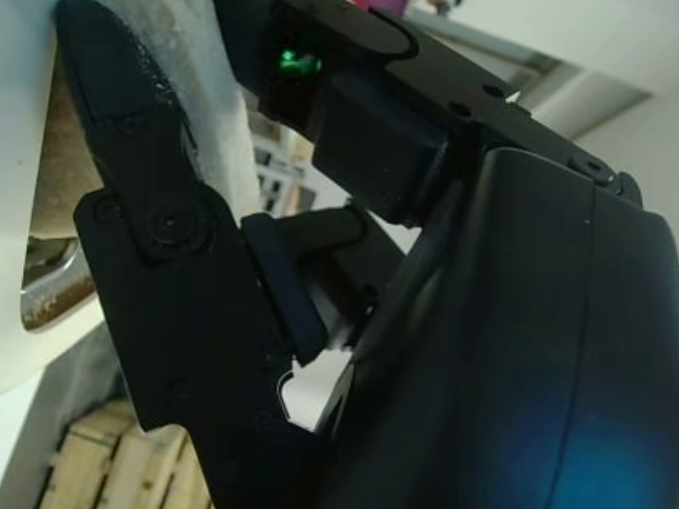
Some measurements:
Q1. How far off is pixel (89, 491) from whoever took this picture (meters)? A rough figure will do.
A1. 2.6 meters

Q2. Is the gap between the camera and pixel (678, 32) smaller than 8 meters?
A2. Yes

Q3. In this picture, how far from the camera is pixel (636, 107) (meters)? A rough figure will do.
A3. 4.1 meters

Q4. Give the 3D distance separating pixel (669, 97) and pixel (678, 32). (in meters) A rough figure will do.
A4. 0.7 meters

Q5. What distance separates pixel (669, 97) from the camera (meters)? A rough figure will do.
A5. 3.8 meters

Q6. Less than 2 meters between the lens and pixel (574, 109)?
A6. No

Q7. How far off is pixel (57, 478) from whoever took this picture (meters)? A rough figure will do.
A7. 2.6 meters

